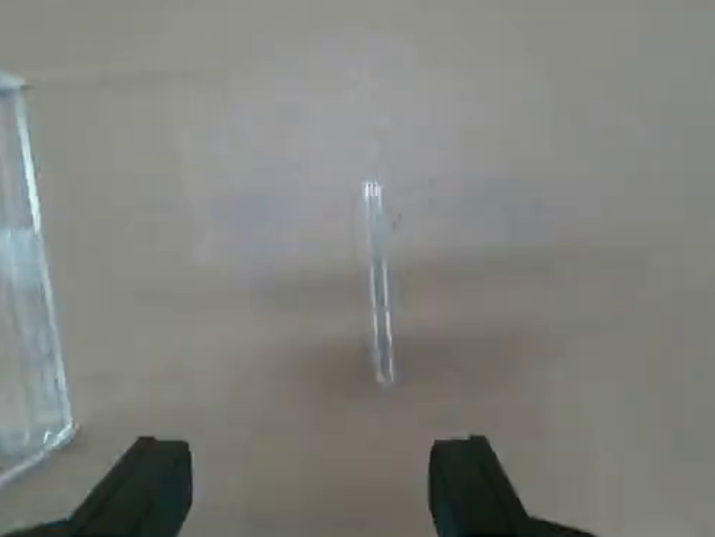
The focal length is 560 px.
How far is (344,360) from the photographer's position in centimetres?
50.2

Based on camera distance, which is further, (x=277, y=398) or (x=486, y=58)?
(x=277, y=398)

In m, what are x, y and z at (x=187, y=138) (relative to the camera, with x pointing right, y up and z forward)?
(-0.146, 0.112, 0.480)

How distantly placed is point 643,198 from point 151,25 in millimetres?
445

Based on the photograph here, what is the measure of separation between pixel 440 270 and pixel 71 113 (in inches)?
13.64

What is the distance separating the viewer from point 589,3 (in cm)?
46.7

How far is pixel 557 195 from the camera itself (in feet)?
1.594

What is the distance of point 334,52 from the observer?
0.472 meters

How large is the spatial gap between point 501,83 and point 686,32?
0.524 ft

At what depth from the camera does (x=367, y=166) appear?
483 millimetres

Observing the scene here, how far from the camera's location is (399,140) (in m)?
0.480

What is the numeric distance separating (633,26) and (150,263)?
45.9 cm

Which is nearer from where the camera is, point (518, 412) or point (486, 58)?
point (486, 58)

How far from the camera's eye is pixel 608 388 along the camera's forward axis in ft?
1.656

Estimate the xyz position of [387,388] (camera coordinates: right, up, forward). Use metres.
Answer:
(0.027, -0.108, 0.505)

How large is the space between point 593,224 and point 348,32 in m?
0.266

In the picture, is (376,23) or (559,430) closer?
(376,23)

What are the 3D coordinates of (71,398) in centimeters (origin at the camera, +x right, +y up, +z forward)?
(-26.2, -11.9, 50.7)

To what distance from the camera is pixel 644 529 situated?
20.46 inches

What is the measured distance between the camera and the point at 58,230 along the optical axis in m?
0.490

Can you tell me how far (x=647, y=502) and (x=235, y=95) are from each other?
1.713 ft
